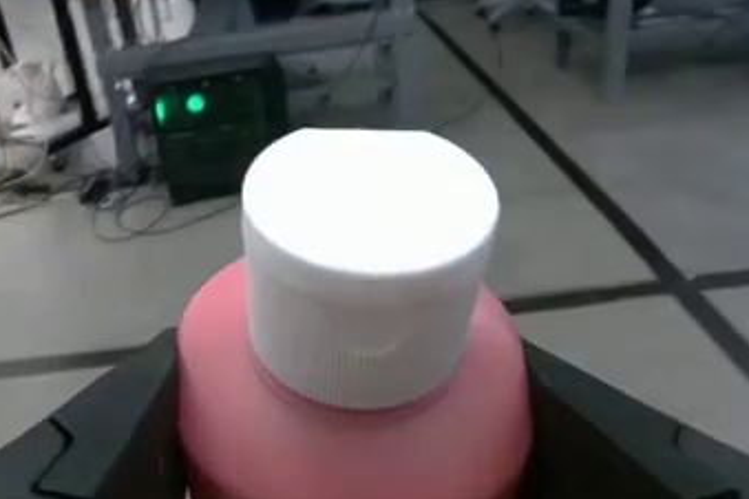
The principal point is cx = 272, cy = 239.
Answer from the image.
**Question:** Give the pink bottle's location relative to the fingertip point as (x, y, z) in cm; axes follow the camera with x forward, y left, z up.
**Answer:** (-2.7, 0.1, -0.3)

